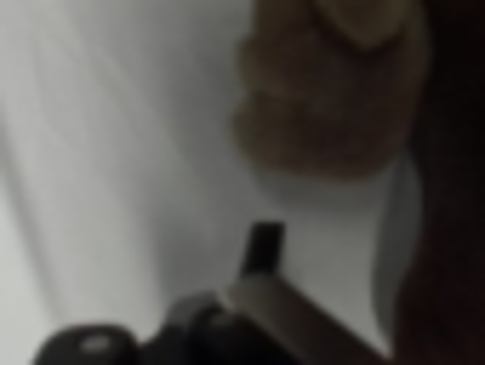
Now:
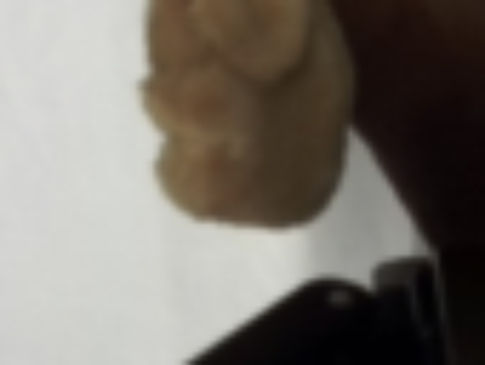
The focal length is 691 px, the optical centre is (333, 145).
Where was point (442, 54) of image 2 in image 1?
moved
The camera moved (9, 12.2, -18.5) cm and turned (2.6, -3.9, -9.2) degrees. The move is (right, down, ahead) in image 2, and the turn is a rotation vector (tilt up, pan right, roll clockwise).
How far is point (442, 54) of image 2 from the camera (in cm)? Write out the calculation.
In image 1: it moved, so can't triangulate
Depth by eye ~ 12.8 cm
